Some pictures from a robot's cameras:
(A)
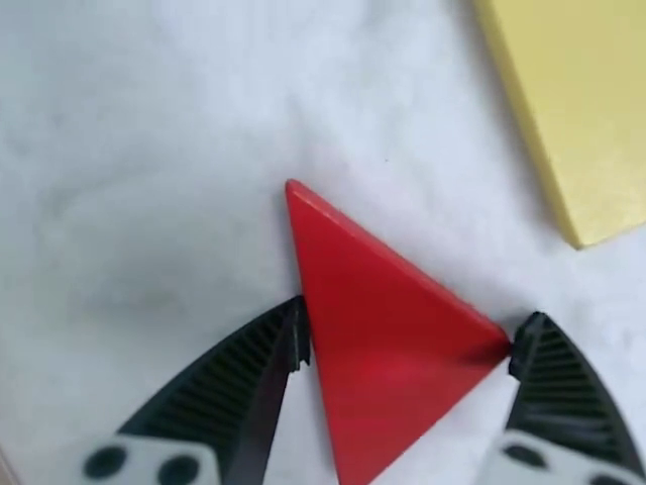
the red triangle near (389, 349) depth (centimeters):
11.4
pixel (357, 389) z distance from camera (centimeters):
12.0
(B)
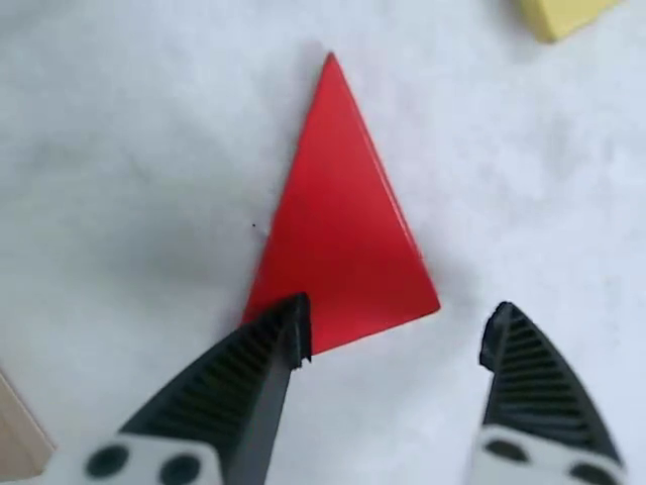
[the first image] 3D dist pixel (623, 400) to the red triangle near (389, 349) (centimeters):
6.6
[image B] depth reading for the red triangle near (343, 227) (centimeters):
11.2
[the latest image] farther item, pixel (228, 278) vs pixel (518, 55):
pixel (228, 278)
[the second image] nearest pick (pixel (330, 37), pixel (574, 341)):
pixel (330, 37)
